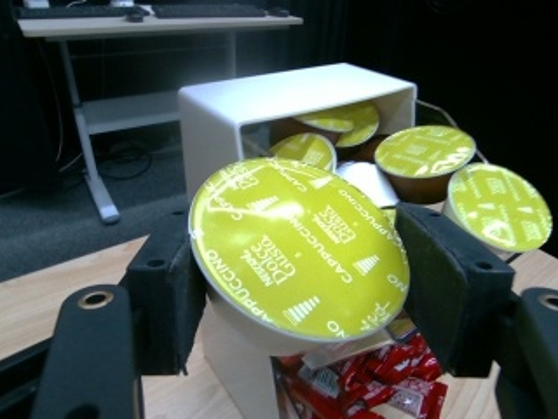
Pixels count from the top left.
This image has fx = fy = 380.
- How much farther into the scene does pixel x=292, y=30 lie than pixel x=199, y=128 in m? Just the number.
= 1.73
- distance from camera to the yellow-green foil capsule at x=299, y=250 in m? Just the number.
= 0.08
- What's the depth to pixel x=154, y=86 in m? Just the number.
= 1.82
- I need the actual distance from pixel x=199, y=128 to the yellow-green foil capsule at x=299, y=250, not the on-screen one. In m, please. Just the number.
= 0.15
